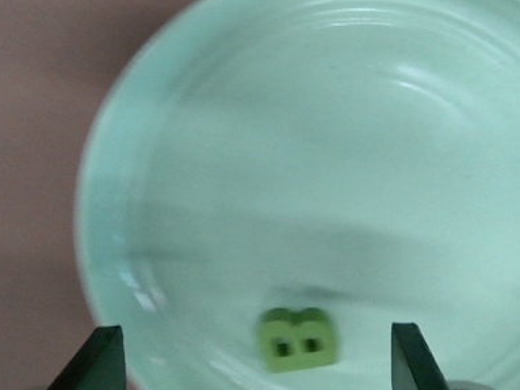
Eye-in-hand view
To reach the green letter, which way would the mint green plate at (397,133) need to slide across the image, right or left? left
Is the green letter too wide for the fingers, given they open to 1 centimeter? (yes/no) yes
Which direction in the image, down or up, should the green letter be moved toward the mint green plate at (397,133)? up
